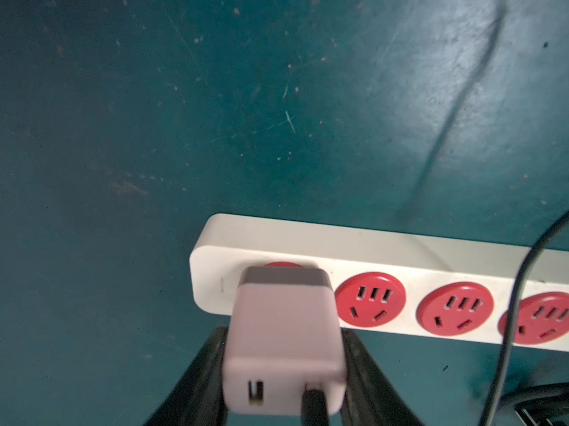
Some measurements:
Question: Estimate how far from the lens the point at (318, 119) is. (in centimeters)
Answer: 11 cm from the camera.

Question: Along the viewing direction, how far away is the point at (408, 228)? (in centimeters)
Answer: 14 cm, roughly.

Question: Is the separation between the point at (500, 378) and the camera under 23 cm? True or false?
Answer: true

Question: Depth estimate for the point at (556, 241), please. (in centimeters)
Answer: Roughly 13 cm.

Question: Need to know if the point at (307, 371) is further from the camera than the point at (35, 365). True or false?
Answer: false

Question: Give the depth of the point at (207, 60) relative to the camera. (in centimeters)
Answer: 10 cm.

